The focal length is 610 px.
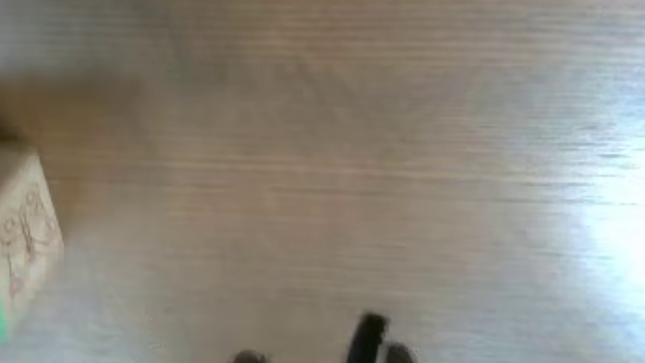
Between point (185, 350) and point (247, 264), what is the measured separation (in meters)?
0.04

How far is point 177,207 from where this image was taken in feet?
0.47

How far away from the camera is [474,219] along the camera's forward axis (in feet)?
0.46

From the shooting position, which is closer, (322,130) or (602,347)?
(322,130)

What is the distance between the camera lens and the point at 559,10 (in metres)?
0.11

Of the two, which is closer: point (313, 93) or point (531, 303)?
point (313, 93)

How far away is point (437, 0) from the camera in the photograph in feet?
0.37

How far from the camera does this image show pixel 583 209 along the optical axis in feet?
0.45

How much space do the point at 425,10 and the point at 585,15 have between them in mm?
29

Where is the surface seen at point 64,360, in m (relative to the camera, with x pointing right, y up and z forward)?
(-0.078, -0.054, 0.179)

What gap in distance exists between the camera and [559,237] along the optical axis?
142 millimetres

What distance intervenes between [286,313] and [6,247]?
0.233ft

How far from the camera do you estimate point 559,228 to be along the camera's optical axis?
0.14 meters

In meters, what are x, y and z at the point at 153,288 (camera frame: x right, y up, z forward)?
(-0.045, -0.028, 0.160)

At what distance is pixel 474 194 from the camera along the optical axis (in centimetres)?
13.7

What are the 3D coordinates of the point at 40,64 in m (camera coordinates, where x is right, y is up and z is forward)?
(-0.059, 0.025, 0.124)

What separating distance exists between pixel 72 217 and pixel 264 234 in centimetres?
4.8

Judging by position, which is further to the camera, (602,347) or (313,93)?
(602,347)

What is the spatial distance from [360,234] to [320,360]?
0.05 meters

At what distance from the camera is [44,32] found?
119 millimetres

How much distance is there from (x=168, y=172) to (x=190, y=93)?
0.071 ft
